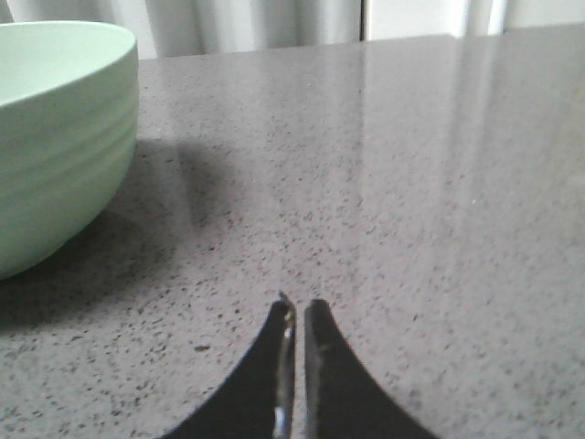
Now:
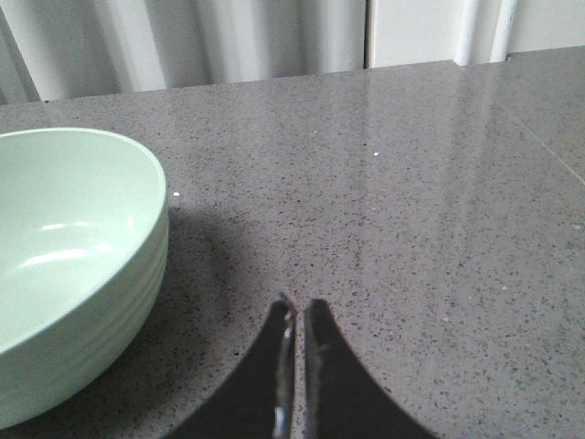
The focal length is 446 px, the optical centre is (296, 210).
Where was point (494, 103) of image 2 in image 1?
[494, 62]
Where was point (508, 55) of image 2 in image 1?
[505, 30]
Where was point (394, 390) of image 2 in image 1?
[389, 275]
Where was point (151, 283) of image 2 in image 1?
[112, 143]
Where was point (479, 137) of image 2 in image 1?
[479, 85]
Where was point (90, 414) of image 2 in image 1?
[37, 300]
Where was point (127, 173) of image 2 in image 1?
[99, 64]
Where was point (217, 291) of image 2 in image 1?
[194, 200]
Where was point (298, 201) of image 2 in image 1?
[288, 133]
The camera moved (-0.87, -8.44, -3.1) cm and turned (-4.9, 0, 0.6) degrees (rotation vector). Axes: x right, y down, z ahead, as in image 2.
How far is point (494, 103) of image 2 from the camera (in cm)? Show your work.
Match in image 1: (494, 62)
Lens distortion: small
With the camera's turn undone = (494, 62) rotated by (4.9, 0, -0.6) degrees = (499, 16)
Disparity in y = 16 - 103 = -87 px
Pixels from centre = 16 - 210 = -194 px
Depth = (focal length × move down - pixels from centre × move ahead) / disparity = (446 × (-8.44) - (-194) × (-3.1)) / (-87) = (-3764.24 - 601.4) / (-87) = -4365.64 / (-87) = 50.2 cm
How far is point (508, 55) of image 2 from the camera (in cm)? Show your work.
Match in image 1: (505, 30)
Lens distortion: small
With the camera's turn undone = (505, 30) rotated by (4.9, 0, -0.6) degrees = (511, -18)
Disparity in y = -18 - 55 = -73 px
Pixels from centre = -18 - 210 = -228 px
Depth = (focal length × move down - pixels from centre × move ahead) / disparity = (446 × (-8.44) - (-228) × (-3.1)) / (-73) = (-3764.24 - 706.8) / (-73) = -4471.04 / (-73) = 61.2 cm
